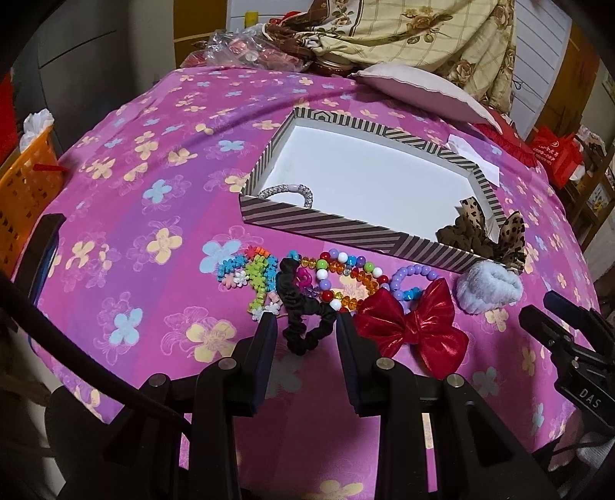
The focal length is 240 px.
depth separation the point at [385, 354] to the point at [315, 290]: 3.1 centimeters.
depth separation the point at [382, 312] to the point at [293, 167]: 12.0 centimeters.
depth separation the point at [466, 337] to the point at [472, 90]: 49.3 centimeters.
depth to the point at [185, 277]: 18.8 centimeters.
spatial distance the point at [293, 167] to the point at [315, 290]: 16.9 centimeters.
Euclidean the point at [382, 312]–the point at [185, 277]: 16.5 centimeters.
